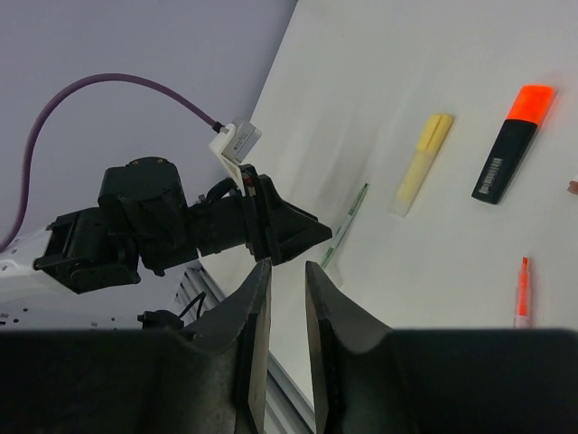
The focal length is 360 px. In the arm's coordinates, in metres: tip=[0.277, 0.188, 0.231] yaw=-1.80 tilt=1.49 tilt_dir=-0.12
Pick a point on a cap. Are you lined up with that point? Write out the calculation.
Cap: pixel (530, 106)
Going straight down, the gripper lands at: (520, 342)
Offset right in the image ~ 0.077 m
Offset up in the image ~ 0.176 m
Image right, in the arm's axes = (cos(yaw), sin(yaw)) = (cos(-1.80), sin(-1.80)) = (-0.227, -0.974)
Image up, in the arm's axes = (-sin(yaw), cos(yaw)) = (0.974, -0.227)
Move = offset right * image right + offset up * image up = 0.077 * (-0.227, -0.974) + 0.176 * (0.974, -0.227) = (0.154, -0.115) m
Target = tip + move = (0.277, 0.188) + (0.154, -0.115) = (0.431, 0.073) m
Length of the move = sqrt(0.154**2 + (-0.115)**2) = 0.192 m
Lined up (within 0.02 m)? 0.192 >= 0.02, so no
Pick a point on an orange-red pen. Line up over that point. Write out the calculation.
Orange-red pen: pixel (520, 314)
Going straight down, the gripper lands at: (520, 342)
Offset right in the image ~ 0.009 m
Offset up in the image ~ 0.019 m
Image right, in the arm's axes = (cos(yaw), sin(yaw)) = (cos(-1.80), sin(-1.80)) = (-0.227, -0.974)
Image up, in the arm's axes = (-sin(yaw), cos(yaw)) = (0.974, -0.227)
Move = offset right * image right + offset up * image up = 0.009 * (-0.227, -0.974) + 0.019 * (0.974, -0.227) = (0.016, -0.013) m
Target = tip + move = (0.277, 0.188) + (0.016, -0.013) = (0.293, 0.175) m
Length of the move = sqrt(0.016**2 + (-0.013)**2) = 0.021 m
Lined up before moving (within 0.02 m)? 0.021 >= 0.02, so no
